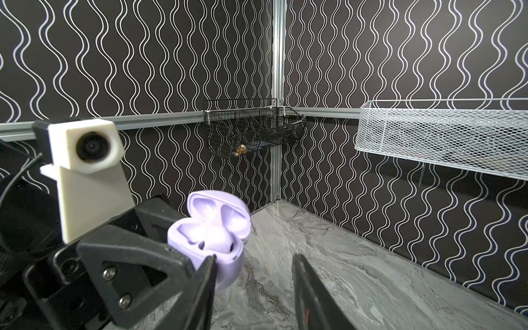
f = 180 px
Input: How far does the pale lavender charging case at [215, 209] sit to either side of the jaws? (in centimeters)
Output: left by 2
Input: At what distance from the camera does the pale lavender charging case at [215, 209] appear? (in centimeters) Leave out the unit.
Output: 11
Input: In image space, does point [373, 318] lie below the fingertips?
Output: yes
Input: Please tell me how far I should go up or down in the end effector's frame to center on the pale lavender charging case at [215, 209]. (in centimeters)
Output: up by 1
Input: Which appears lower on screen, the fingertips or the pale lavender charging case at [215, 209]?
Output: the fingertips
